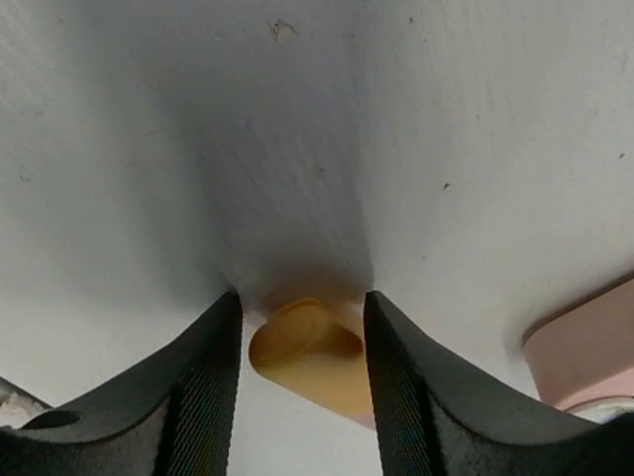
Question: Camera-to-spot at (x=149, y=91) range?
(1) 9.8 centimeters
(2) 6.9 centimeters
Answer: 1

Question: the depth at the spot at (x=591, y=204)?
(1) 13.3 centimeters
(2) 8.2 centimeters
Answer: 1

Question: Of the spot at (x=264, y=348) and the spot at (x=619, y=139), is the latter farther from the camera?
(1) Yes
(2) No
Answer: 2

